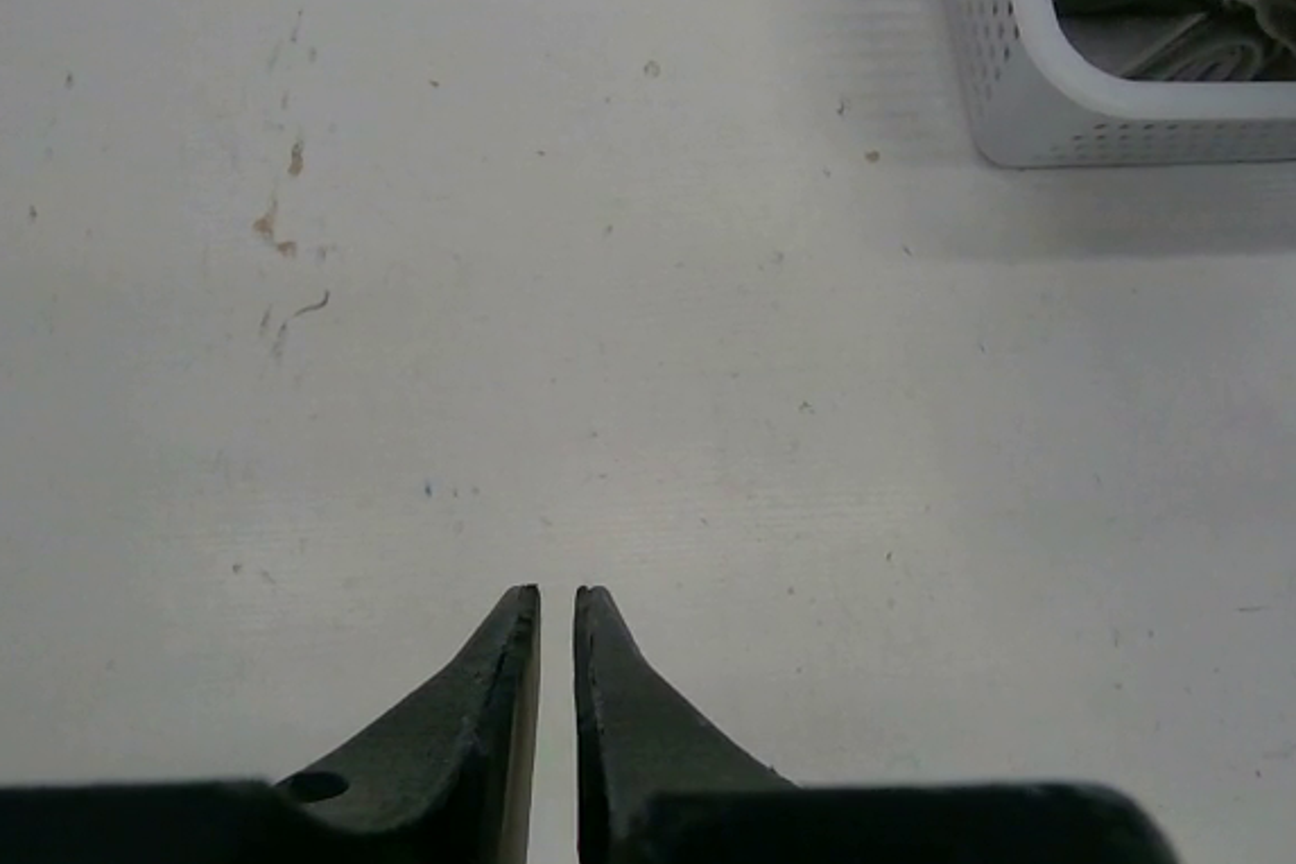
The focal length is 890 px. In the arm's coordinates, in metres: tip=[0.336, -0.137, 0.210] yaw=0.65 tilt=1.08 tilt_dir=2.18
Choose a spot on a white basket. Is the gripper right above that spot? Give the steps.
White basket: at (1265, 118)
Spot straight below the gripper: (543, 637)
Error right in the image ≈ 0.252 m
Error up in the image ≈ 0.176 m
Image right, in the arm's axes = (cos(yaw), sin(yaw)) = (cos(0.65), sin(0.65)) = (0.796, 0.605)
Image up, in the arm's axes = (-sin(yaw), cos(yaw)) = (-0.605, 0.796)
Move = error right × image right + error up × image up = 0.252 × (0.796, 0.605) + 0.176 × (-0.605, 0.796) = (0.094, 0.293) m
Target = tip + move = (0.336, -0.137) + (0.094, 0.293) = (0.430, 0.156) m
Length of the move = √(0.094² + 0.293²) = 0.308 m
Lined up (within 0.02 m)? 0.308 ≥ 0.02, so no
